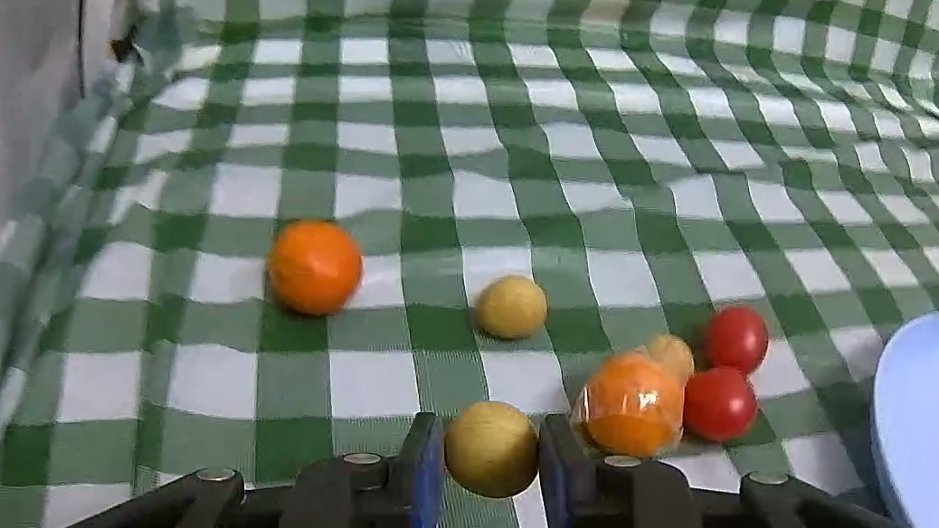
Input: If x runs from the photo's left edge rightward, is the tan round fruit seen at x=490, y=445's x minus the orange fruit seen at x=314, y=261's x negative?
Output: no
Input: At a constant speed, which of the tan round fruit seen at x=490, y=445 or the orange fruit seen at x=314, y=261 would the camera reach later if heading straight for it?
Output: the orange fruit
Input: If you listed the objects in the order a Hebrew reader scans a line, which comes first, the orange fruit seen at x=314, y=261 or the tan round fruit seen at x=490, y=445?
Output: the tan round fruit
